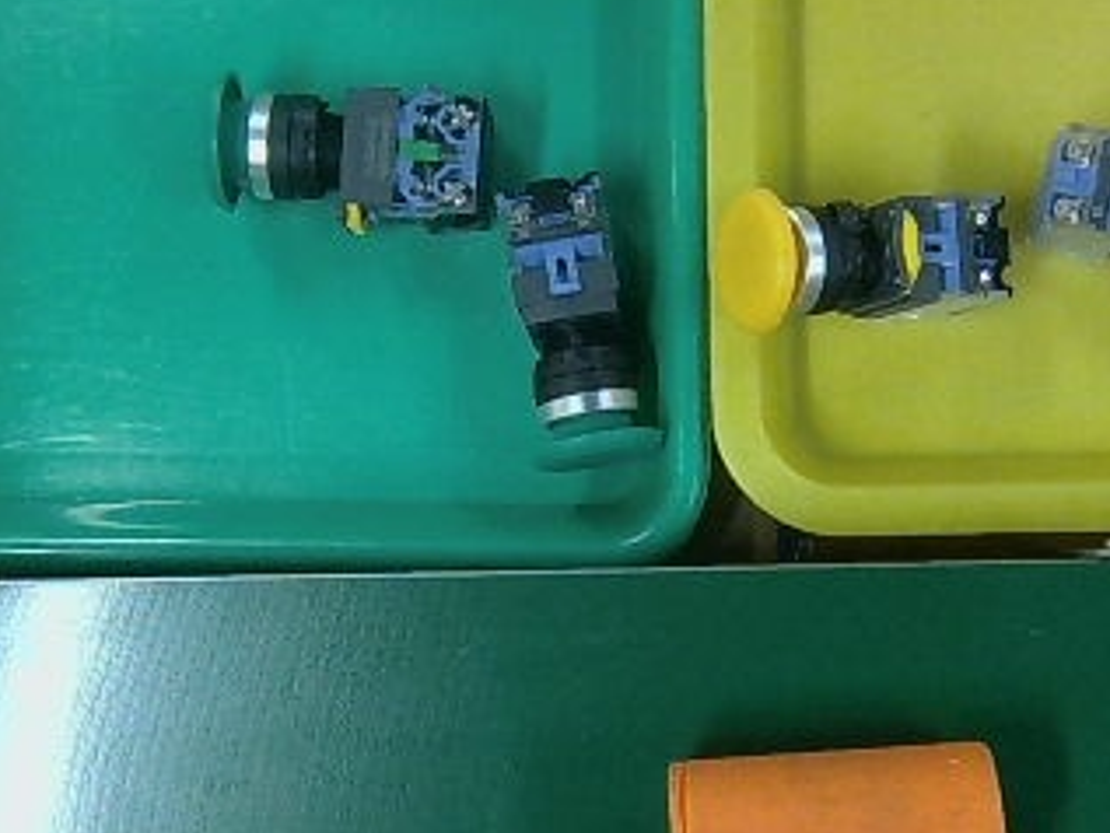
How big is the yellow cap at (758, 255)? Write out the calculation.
Physical size: about 3.7 cm
Endpoints: (758, 190), (758, 330)
Size in the image = 330 - 190 = 140 px
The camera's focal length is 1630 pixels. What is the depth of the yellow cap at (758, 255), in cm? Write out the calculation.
Distance from the camera = focal length * physical size / size in the image = 1630 * 3.7 / 140 = 43.1 cm
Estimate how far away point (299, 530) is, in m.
0.477
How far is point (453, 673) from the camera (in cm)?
42.6
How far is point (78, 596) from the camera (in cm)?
42.3
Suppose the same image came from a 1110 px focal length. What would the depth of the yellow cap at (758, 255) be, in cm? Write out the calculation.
Distance from the camera = focal length * physical size / size in the image = 1110 * 3.7 / 140 = 29.3 cm
